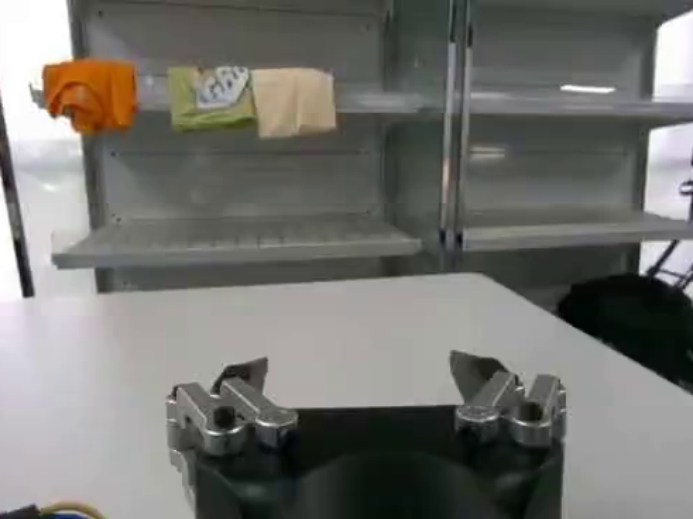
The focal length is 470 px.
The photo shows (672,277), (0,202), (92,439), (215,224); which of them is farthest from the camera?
(672,277)

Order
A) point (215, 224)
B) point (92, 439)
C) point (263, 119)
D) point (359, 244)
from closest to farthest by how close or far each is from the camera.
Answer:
point (92, 439) → point (263, 119) → point (359, 244) → point (215, 224)

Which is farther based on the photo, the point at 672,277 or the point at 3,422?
the point at 672,277

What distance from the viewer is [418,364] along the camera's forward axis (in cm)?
41.9

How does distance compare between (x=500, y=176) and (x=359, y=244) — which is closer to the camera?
(x=359, y=244)

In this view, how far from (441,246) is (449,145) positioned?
0.24 metres

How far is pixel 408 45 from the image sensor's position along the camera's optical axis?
4.354ft

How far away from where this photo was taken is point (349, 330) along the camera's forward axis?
498mm

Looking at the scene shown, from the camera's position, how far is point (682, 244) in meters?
1.91

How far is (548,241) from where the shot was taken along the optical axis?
1.34m

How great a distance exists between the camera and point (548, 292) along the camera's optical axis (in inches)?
68.51

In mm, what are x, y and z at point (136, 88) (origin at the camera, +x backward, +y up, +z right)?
(-1079, 393, -483)

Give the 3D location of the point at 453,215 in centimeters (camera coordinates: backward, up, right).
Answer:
(-114.0, 10.8, 26.2)

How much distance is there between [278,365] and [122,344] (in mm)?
169

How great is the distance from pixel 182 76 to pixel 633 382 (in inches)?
41.76

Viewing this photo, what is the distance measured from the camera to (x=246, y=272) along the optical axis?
1.54 m

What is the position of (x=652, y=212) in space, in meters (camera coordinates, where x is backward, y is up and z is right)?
(-1.781, 0.182, 1.183)

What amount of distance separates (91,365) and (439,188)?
89.9 centimetres

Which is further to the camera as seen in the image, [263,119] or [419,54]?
[419,54]

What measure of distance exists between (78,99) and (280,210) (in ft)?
2.19

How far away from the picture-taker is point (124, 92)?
1.05 metres

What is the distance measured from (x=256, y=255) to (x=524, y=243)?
749 millimetres

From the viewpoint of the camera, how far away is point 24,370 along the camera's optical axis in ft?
1.34
